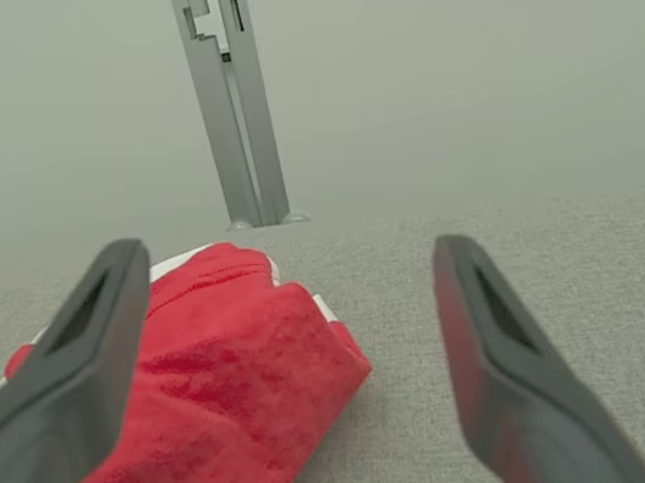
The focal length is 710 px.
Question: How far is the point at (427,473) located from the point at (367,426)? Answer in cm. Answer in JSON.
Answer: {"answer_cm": 3.7}

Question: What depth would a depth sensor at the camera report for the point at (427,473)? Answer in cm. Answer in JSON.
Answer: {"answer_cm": 29.3}

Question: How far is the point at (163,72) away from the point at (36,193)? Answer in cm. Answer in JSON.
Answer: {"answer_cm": 24.4}

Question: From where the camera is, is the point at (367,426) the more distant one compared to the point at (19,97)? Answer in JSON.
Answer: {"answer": false}

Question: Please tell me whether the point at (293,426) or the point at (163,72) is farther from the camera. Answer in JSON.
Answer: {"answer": "point at (163,72)"}

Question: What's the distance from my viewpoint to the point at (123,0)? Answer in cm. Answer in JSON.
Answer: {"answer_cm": 77.1}

